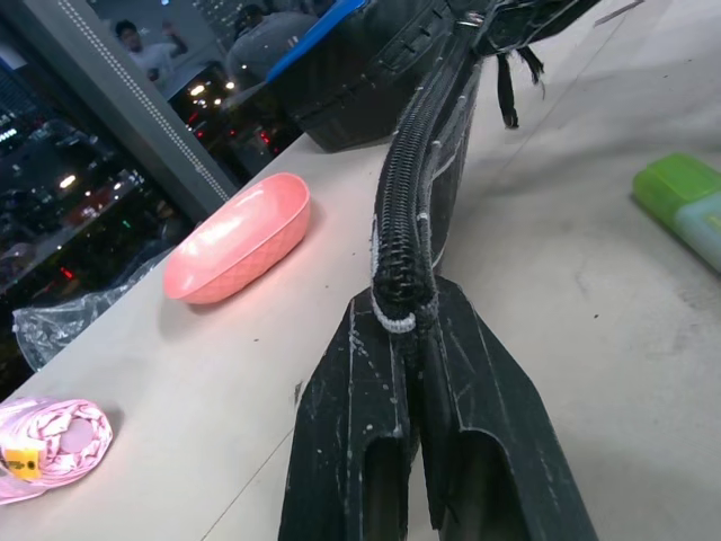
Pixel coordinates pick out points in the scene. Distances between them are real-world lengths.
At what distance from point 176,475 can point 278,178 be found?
0.278 meters

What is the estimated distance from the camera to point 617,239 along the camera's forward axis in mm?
194

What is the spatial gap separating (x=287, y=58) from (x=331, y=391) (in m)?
0.468

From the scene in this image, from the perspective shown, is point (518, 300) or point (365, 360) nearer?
point (365, 360)

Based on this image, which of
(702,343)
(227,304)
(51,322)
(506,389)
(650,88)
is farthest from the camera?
(51,322)

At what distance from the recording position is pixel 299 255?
1.178 ft

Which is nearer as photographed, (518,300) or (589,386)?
(589,386)

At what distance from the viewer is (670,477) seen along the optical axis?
12.2 centimetres

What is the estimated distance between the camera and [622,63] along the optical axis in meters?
0.308

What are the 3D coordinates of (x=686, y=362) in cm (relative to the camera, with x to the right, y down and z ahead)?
(10.5, 2.9, 14.2)

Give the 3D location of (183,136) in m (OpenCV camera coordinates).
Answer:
(-0.316, -0.243, 0.797)

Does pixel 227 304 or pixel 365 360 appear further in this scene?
pixel 227 304

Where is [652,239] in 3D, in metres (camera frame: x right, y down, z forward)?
(0.121, -0.014, 0.184)

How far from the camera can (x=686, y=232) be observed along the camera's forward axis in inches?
6.70

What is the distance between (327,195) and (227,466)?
260 mm

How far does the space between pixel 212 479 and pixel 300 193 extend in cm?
25.4

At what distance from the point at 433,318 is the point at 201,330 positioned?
0.314 metres

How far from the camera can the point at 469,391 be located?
0.201 ft

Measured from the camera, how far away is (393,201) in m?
0.084

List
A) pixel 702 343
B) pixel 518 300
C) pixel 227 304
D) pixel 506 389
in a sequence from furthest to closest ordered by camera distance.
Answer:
pixel 227 304, pixel 518 300, pixel 702 343, pixel 506 389

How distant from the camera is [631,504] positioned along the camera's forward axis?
12.2cm

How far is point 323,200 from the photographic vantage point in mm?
412

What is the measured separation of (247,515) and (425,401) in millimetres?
161
